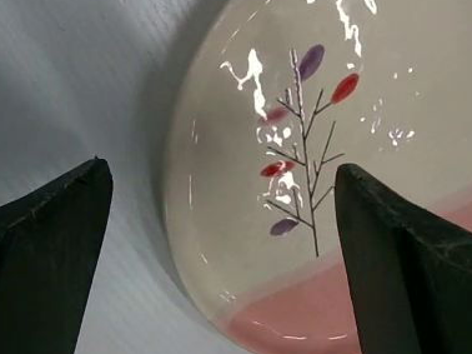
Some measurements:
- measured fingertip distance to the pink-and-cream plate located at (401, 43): 0.100 meters
